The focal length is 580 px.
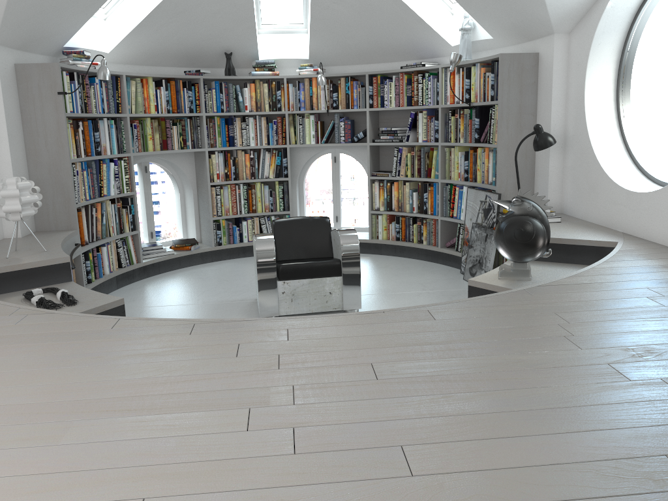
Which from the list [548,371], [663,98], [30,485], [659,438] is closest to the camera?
[30,485]

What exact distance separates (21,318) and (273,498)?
1824mm

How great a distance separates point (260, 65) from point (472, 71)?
94.5 inches

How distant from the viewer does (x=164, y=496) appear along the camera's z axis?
1.31 metres

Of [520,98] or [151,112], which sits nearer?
[520,98]

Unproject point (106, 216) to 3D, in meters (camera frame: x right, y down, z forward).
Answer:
(-2.16, -0.16, 5.48)

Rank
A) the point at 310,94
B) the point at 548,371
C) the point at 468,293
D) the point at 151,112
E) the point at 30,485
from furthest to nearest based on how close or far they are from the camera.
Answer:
the point at 310,94 → the point at 151,112 → the point at 468,293 → the point at 548,371 → the point at 30,485

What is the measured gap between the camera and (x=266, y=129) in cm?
665

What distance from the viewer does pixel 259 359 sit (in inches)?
81.0

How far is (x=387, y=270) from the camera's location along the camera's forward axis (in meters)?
5.98

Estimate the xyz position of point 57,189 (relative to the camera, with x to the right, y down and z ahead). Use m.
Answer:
(-2.30, -0.36, 4.81)

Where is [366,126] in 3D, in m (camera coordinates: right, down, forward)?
(0.38, -1.26, 6.79)

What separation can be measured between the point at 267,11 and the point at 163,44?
45.5ft

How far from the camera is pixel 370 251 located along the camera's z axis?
6.72 metres

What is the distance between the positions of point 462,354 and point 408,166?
14.6 ft

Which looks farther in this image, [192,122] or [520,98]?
[192,122]

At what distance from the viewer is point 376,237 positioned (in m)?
6.72

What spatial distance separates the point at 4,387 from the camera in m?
1.89

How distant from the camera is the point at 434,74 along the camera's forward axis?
6024 mm

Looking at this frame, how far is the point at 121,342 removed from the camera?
7.45 ft

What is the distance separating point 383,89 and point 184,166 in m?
2.39

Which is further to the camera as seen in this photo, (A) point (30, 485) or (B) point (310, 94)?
(B) point (310, 94)

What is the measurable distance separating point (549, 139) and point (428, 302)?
1630 mm
